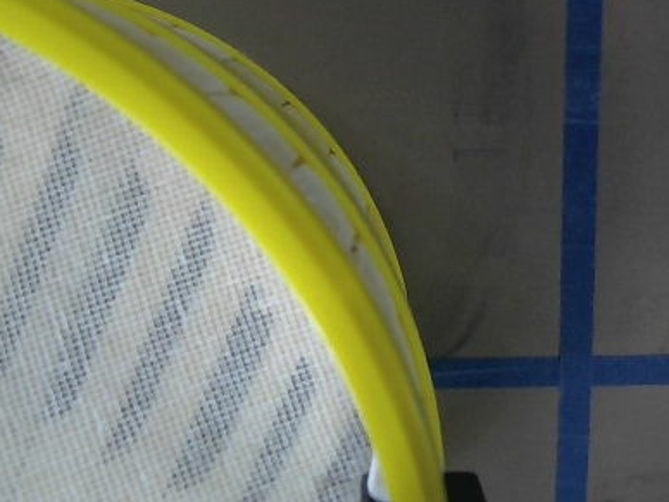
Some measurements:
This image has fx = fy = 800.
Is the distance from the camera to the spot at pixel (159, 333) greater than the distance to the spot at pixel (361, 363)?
yes

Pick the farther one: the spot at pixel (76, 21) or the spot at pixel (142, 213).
the spot at pixel (142, 213)

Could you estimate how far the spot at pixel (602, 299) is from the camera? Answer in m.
0.240 metres

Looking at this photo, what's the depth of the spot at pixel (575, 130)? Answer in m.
0.228 metres

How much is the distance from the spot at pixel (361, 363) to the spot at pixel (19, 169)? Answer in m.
0.074 metres

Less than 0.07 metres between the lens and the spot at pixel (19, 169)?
no

